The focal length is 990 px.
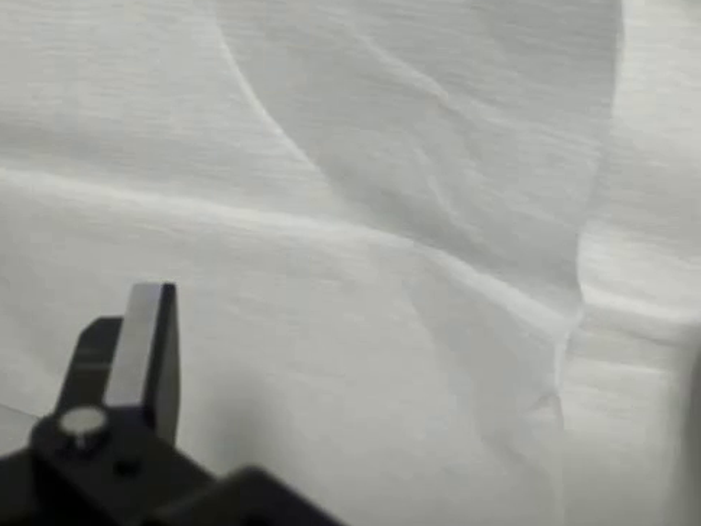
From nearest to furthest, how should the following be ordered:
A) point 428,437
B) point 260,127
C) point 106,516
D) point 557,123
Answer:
point 106,516 < point 557,123 < point 260,127 < point 428,437

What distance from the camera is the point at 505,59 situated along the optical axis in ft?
0.578

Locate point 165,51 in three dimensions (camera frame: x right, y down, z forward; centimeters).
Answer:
(-3.9, -4.5, 20.3)

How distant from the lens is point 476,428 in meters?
0.221

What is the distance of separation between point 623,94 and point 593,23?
0.015 m

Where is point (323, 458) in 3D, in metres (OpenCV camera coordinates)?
(-0.007, 0.047, 0.241)

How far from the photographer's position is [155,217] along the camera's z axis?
0.225 m

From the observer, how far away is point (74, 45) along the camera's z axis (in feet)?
0.687

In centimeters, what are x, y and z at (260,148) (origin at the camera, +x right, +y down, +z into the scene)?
(-1.9, -2.4, 20.7)

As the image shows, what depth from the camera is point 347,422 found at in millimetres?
234

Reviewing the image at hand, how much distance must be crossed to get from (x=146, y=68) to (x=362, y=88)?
4.9 cm

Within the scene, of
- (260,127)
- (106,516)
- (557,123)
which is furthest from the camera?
(260,127)

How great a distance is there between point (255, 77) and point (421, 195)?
0.041 m

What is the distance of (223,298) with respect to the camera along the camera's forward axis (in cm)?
22.9

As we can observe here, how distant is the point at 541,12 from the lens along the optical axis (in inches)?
6.68

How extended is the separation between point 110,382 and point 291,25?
3.53 inches

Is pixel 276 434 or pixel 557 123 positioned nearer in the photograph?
pixel 557 123

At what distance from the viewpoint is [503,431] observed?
0.218 meters

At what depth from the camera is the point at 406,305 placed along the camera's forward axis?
21.2 centimetres

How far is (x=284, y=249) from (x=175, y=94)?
4.1 centimetres

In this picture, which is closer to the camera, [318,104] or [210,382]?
[318,104]

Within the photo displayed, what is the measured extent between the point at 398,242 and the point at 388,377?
0.113 ft

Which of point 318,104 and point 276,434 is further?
point 276,434
